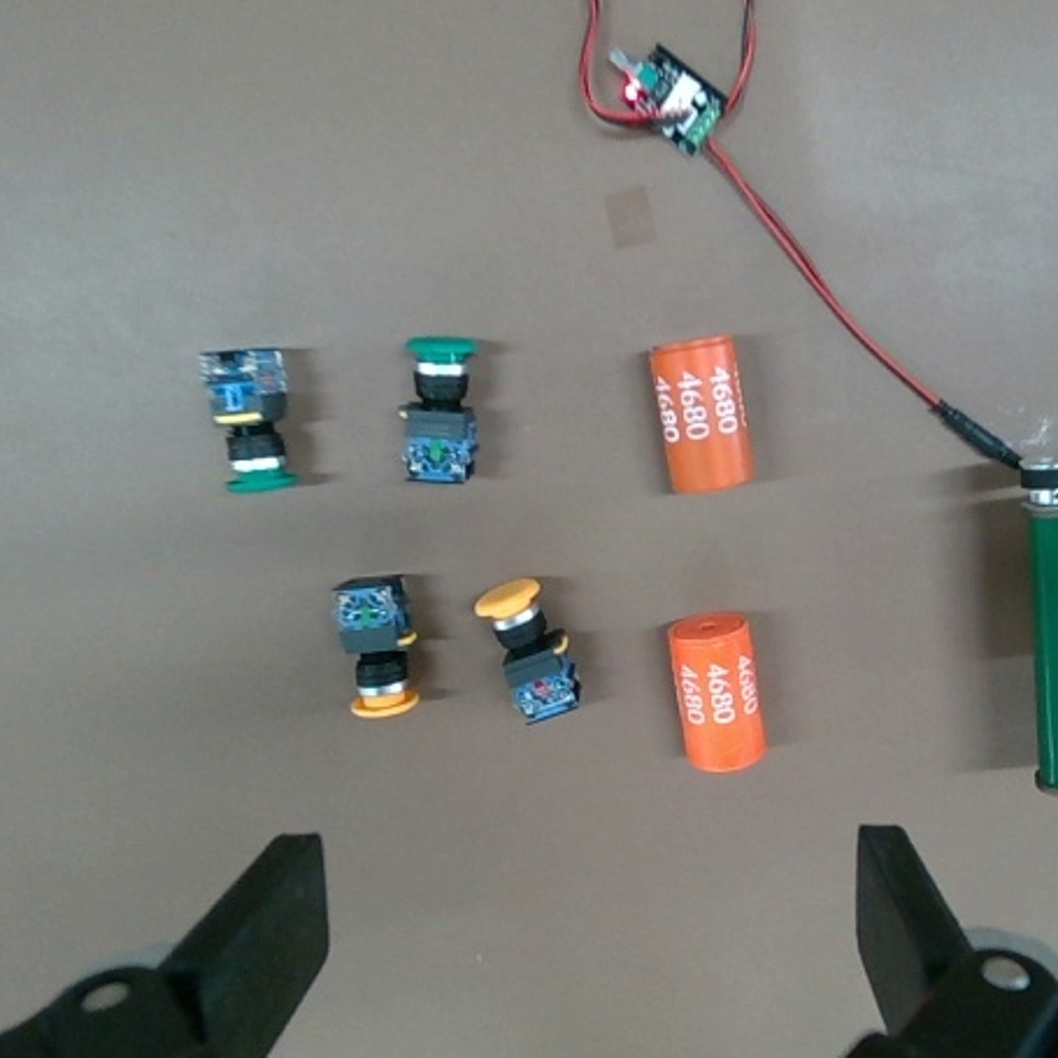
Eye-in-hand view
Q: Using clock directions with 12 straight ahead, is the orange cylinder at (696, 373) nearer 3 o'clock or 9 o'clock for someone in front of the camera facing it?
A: 9 o'clock
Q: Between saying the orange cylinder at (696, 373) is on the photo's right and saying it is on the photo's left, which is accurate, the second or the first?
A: the first
